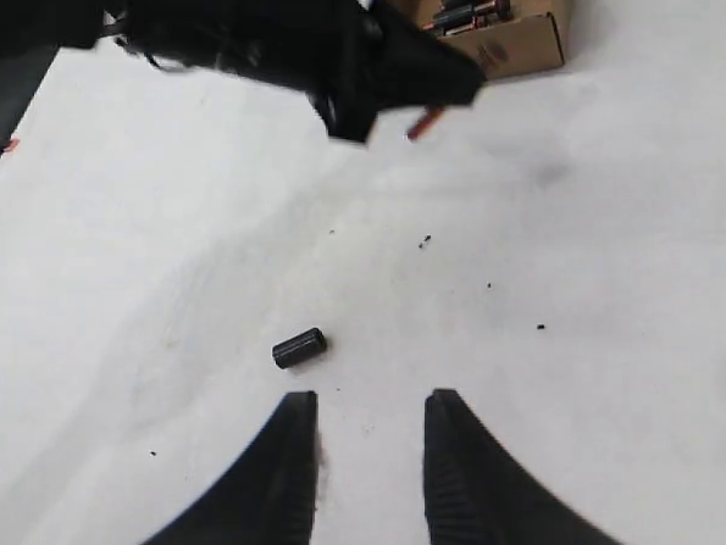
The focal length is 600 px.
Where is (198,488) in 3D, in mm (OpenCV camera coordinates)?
(-109, 143, 408)

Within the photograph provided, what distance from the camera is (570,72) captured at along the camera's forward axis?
0.421 metres

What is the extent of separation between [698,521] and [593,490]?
47 mm

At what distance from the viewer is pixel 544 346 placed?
34.6 cm

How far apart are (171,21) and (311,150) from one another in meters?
0.255

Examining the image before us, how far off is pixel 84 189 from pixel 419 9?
38.4cm

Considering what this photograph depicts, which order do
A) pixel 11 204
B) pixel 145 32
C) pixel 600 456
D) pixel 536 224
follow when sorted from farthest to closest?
pixel 11 204 → pixel 536 224 → pixel 600 456 → pixel 145 32

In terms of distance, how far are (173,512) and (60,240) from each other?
1.068 ft

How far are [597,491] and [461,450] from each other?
25.0cm

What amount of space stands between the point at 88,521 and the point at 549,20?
0.467m

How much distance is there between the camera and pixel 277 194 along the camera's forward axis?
0.499 m

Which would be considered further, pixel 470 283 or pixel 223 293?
pixel 223 293

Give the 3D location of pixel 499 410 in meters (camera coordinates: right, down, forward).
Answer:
(0.078, 0.078, 0.342)

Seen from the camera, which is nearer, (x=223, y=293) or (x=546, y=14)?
(x=546, y=14)

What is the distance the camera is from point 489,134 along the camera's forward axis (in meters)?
0.429

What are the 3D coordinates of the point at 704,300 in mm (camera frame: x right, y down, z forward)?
(182, 15, 319)

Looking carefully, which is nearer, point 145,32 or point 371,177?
point 145,32

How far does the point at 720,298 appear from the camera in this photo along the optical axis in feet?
1.037

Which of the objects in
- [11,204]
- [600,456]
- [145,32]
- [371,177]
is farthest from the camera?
[11,204]

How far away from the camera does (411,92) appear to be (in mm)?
299

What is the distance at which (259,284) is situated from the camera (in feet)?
1.524

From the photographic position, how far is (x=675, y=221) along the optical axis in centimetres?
34.4

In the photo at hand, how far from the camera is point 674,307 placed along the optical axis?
1.064 ft
